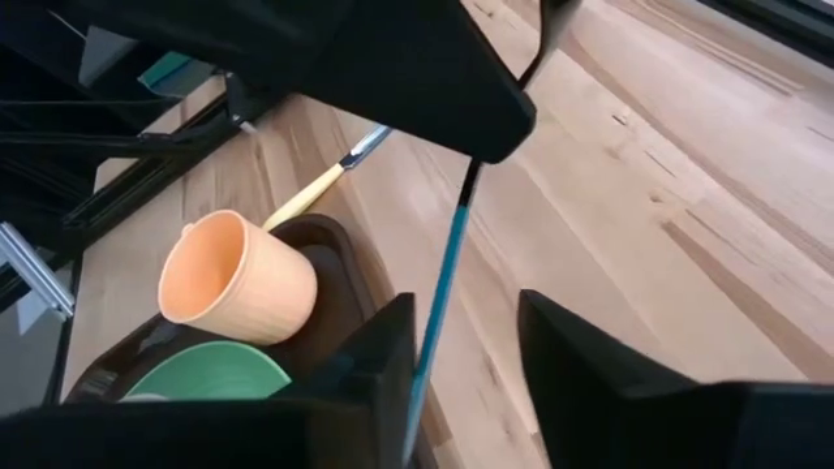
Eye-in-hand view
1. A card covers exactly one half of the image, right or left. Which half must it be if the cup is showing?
right
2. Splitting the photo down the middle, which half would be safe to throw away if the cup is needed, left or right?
right
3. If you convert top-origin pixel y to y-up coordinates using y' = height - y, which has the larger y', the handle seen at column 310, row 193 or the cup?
the handle
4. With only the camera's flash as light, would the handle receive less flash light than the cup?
yes
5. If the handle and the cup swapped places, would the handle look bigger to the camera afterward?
yes
